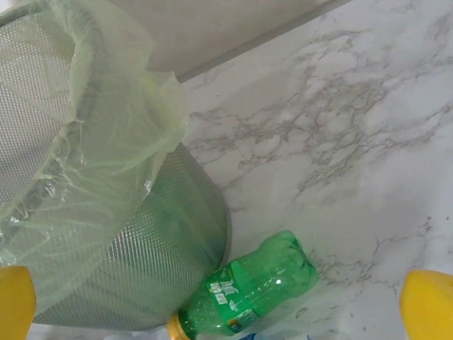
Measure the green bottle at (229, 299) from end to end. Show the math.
Actual span ≈ 15.7 cm
Edge pixels: (170, 336), (304, 254)
Span in pixels = √((304 - 170)² + (336 - 254)²) = 157 px
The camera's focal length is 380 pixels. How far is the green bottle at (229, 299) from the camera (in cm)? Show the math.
Depth = focal length × actual span / span in pixels = 380 × 15.7 / 157 = 38.0 cm
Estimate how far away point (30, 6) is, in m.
0.328
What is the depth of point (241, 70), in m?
0.584
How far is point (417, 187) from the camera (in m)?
0.386
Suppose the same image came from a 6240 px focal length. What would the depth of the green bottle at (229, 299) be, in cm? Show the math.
Depth = focal length × actual span / span in pixels = 6240 × 15.7 / 157 = 624.0 cm
